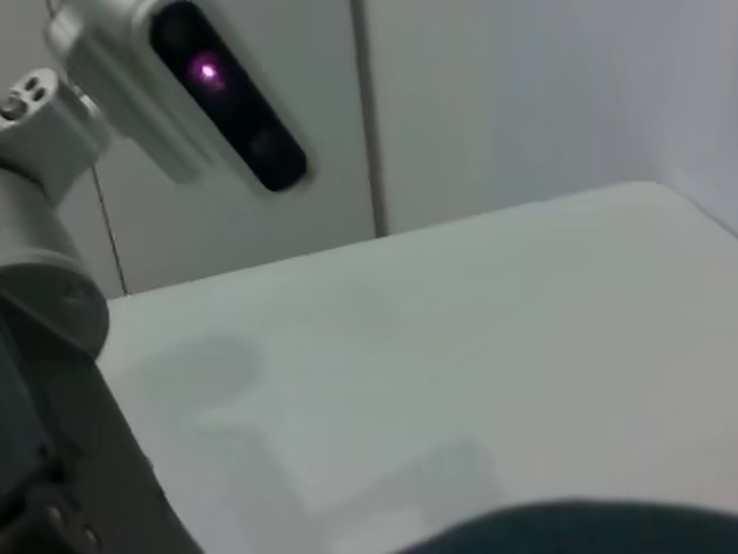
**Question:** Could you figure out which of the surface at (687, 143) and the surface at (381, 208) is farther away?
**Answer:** The surface at (381, 208).

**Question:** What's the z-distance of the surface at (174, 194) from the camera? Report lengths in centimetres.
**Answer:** 147.2 cm.

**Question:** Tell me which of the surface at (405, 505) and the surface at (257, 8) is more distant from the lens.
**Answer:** The surface at (257, 8).

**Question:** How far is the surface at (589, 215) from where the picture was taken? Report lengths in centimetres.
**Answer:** 72.4 cm.

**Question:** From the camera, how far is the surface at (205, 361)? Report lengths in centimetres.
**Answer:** 62.8 cm.

